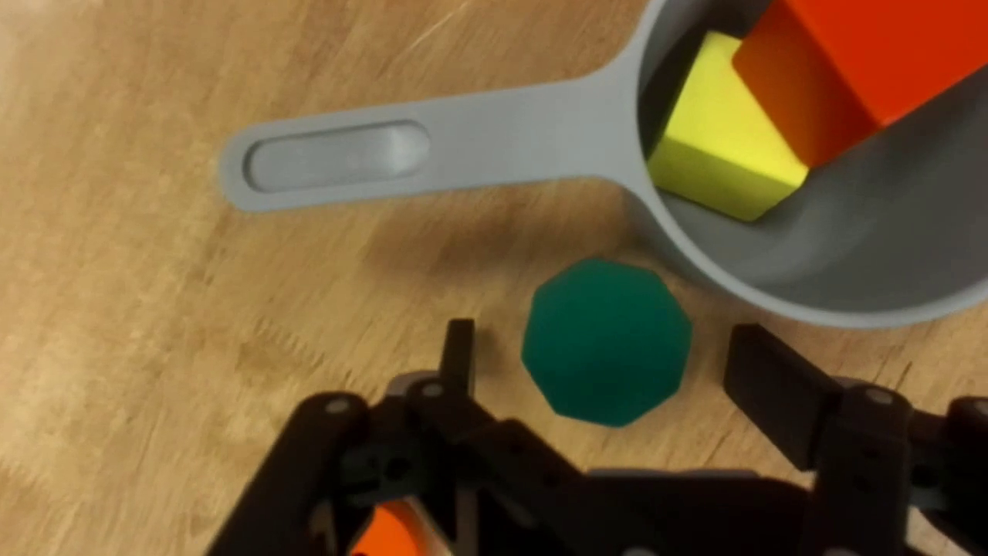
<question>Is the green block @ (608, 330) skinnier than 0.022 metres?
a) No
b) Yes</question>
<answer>a) No</answer>
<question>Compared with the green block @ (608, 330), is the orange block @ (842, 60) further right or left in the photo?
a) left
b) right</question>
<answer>b) right</answer>
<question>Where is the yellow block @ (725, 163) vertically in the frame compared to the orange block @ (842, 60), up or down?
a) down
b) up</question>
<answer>a) down</answer>
